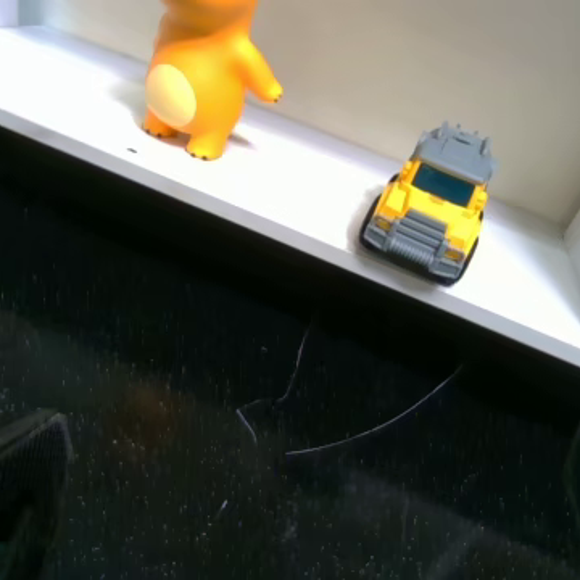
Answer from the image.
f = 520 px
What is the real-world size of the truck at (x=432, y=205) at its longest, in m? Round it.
0.09 m.
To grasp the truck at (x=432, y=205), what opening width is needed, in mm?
55 mm.
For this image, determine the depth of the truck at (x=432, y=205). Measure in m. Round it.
0.28 m.
